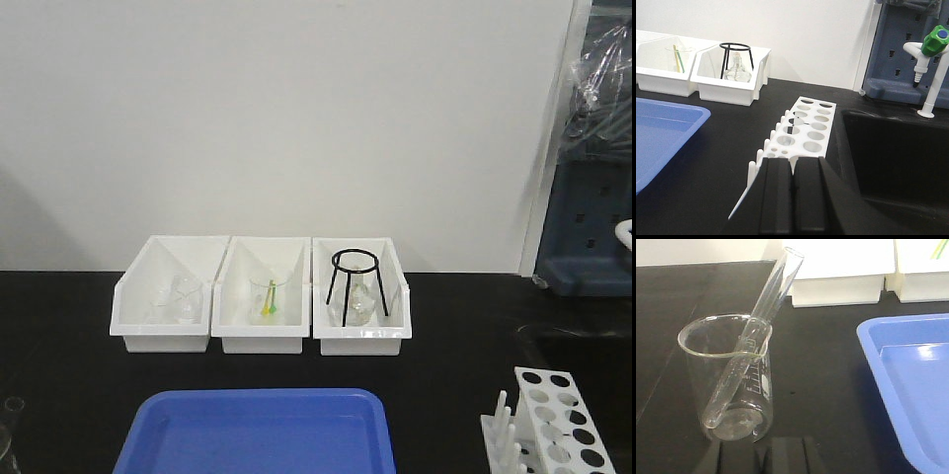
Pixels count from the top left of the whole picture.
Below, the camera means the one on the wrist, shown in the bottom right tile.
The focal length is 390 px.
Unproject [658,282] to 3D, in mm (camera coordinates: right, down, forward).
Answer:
(-258, -144, 734)

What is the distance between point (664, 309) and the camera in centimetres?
62.0

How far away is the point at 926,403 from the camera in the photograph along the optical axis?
0.380 metres

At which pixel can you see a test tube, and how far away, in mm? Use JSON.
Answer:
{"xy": [755, 337], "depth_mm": 315}

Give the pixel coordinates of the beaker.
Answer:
(729, 392)

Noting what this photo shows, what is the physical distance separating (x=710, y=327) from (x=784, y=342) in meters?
0.176

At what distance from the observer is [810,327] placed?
1.762ft

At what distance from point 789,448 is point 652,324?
517mm

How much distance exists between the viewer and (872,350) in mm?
413

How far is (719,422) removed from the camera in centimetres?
34.8

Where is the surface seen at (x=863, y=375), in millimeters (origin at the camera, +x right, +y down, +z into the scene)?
(76, 21, 429)

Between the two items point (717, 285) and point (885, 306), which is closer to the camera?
point (885, 306)

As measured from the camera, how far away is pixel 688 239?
80.1cm

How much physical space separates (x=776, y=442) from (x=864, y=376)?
0.333 m

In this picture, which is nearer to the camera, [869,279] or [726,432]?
[726,432]

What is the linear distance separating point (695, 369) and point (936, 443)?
208mm

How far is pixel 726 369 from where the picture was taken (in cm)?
29.6

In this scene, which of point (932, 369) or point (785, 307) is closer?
point (932, 369)

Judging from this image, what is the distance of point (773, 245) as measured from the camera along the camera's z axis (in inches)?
31.88
